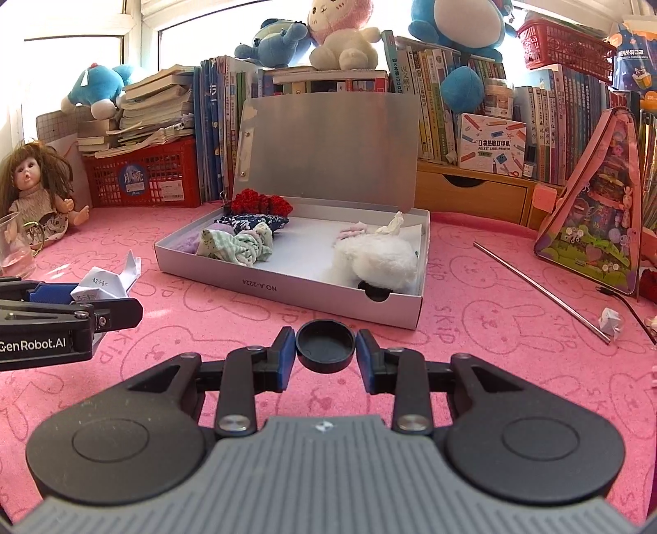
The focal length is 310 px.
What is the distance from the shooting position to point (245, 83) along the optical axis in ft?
1.589

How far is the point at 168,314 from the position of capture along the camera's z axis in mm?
264

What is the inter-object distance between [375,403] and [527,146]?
0.482 metres

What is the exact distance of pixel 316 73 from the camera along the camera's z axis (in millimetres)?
457

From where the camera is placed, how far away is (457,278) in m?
0.324

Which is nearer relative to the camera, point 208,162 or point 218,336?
point 218,336

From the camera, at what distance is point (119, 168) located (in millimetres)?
573

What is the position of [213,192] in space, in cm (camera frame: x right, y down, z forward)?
(-22.3, -13.7, 57.1)

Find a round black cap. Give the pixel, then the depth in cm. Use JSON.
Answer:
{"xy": [325, 346], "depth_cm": 14.8}

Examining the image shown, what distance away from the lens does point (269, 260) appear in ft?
1.176

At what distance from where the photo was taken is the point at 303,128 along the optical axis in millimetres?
484

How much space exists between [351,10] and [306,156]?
31.7 cm

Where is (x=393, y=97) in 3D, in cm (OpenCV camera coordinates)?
(10.9, -26.3, 43.0)

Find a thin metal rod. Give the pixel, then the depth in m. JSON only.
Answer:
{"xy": [543, 291], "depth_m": 0.288}

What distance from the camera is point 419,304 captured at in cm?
23.6

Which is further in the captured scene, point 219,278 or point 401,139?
point 401,139

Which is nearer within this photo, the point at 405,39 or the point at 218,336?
the point at 218,336

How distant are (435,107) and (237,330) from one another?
1.592ft

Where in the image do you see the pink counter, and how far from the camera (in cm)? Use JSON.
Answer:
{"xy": [508, 337], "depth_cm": 23.4}

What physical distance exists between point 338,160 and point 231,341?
0.348 meters
